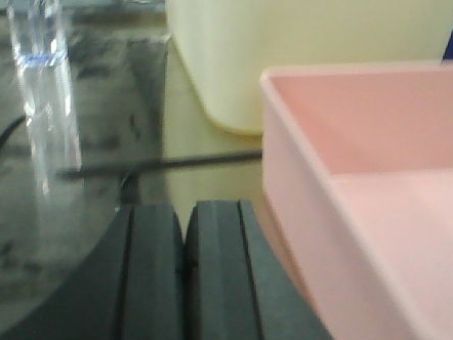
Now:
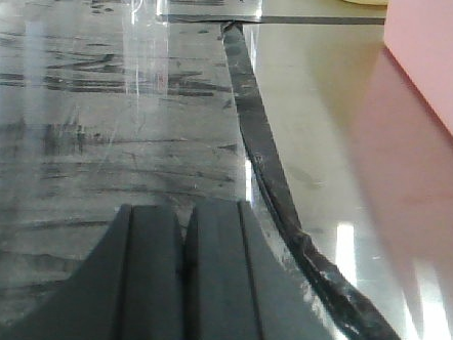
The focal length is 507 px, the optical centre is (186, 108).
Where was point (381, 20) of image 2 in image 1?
[263, 154]
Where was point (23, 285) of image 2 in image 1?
out of view
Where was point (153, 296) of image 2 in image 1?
on the gripper
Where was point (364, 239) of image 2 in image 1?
out of view
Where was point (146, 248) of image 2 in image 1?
on the gripper
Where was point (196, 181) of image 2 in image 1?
out of view
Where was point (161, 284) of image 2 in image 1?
on the gripper
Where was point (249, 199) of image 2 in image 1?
out of view
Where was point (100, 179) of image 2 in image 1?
out of view
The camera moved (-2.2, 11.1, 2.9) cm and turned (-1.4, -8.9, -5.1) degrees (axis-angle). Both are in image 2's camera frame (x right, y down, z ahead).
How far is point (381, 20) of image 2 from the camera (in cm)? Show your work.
Match in image 1: (263, 154)
Lens distortion: small
Corrected for the turn = (263, 154) rotated by (1.4, 8.9, 5.1) degrees = (342, 153)
Disparity in y = 153 − 20 = 133 px
Pixels from centre = 153 − 108 = 45 px
Depth = (focal length × move down − pixels from centre × move ahead) ÷ disparity = (507 × 11.1 − 45 × 2.9) ÷ 133 = (5627.7 − 130.5) ÷ 133 = 5497.2 ÷ 133 = 41.3 cm
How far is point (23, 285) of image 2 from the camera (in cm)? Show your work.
Match in image 1: out of view, so can't triangulate
Depth ≈ 17.8 cm
